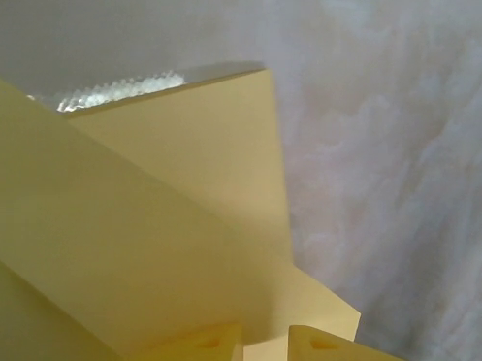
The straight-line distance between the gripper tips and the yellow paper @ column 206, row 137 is 0.052 metres.
